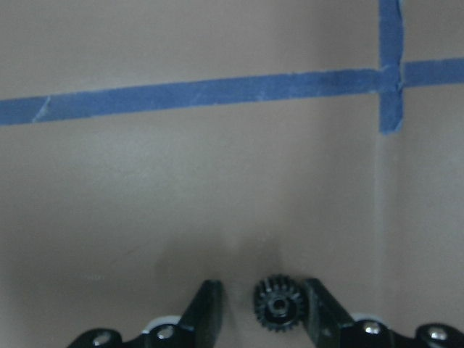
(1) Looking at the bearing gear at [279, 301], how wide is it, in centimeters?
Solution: 2.2 cm
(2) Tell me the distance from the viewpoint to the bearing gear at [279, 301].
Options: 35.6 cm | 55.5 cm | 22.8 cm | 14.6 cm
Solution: 14.6 cm
